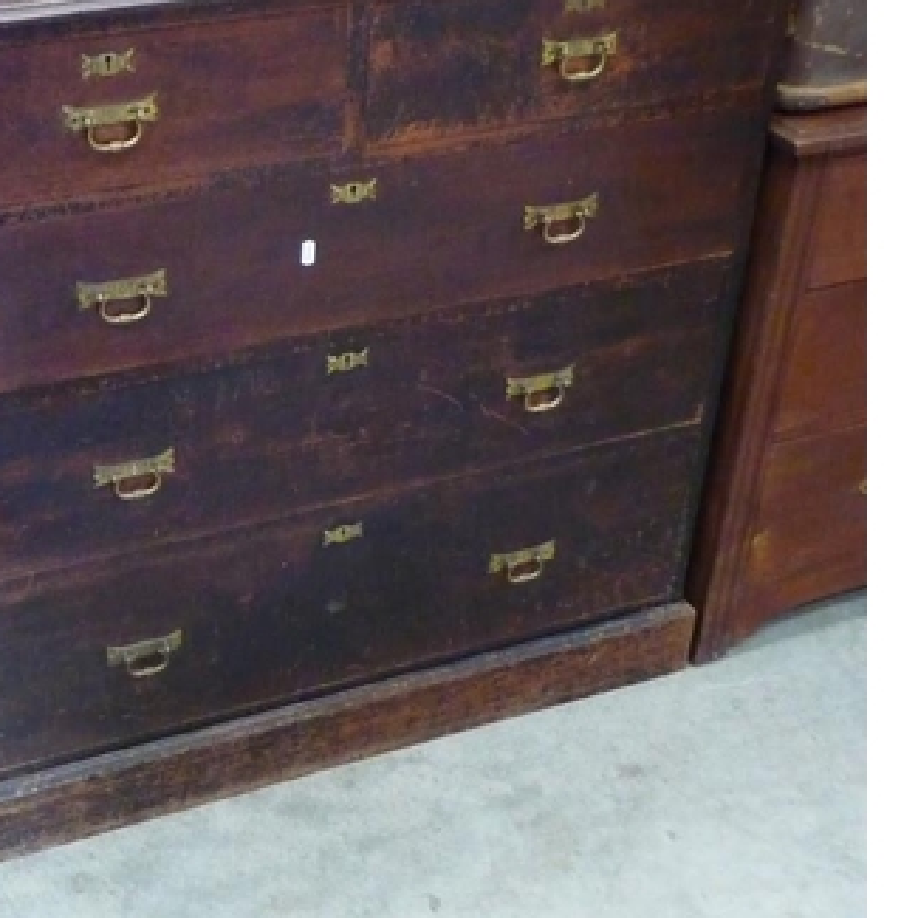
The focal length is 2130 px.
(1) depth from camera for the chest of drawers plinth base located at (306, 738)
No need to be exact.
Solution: approximately 2.8 m
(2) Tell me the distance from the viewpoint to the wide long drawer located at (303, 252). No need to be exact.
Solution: approximately 2.5 m
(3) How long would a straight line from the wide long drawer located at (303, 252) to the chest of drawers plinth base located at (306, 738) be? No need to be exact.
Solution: approximately 0.7 m
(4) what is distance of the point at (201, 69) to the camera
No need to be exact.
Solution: approximately 2.3 m
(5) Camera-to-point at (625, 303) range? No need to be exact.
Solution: approximately 2.7 m
